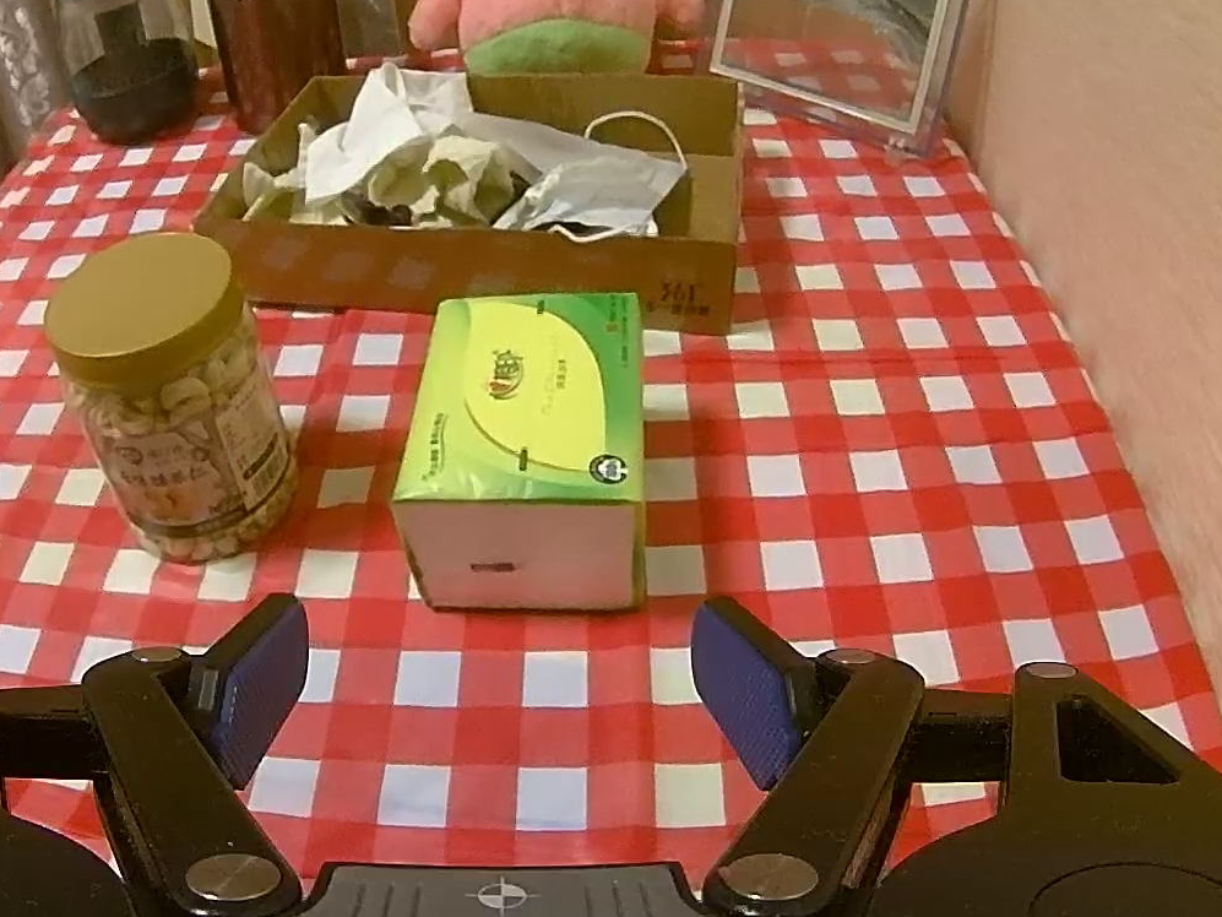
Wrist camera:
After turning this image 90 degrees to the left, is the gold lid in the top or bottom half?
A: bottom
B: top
A
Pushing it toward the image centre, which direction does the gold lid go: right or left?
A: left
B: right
B
